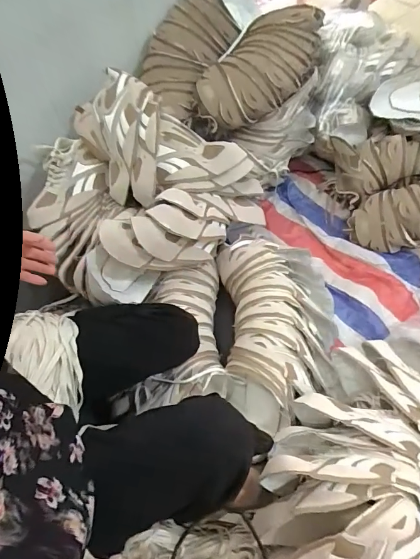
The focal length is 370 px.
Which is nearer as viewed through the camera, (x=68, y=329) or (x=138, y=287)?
(x=68, y=329)

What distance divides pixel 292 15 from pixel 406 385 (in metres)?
0.853

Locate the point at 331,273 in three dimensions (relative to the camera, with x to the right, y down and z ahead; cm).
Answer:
(30.1, -1.5, 90.5)

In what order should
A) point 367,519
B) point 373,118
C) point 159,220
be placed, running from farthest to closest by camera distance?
1. point 373,118
2. point 159,220
3. point 367,519

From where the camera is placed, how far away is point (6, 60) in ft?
3.146

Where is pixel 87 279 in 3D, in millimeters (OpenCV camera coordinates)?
(-223, 1, 667)

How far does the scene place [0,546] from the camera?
0.229 m

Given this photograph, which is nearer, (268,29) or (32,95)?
(268,29)

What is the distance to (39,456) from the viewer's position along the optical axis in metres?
0.328

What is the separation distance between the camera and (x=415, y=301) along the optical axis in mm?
852

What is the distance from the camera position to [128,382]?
61.3 cm

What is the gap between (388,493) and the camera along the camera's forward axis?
1.748 feet

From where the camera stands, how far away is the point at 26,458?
1.018ft

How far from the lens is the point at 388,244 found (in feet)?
2.912

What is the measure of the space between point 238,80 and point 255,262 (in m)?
0.411

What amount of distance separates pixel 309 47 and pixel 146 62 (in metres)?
0.388

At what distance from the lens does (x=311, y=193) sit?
3.369ft

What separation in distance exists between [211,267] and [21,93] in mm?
743

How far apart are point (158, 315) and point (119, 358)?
3.79 inches

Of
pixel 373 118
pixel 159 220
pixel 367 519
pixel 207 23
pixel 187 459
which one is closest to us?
pixel 187 459

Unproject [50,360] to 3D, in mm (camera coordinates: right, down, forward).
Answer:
(-215, 110, 493)

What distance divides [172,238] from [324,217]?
1.710ft
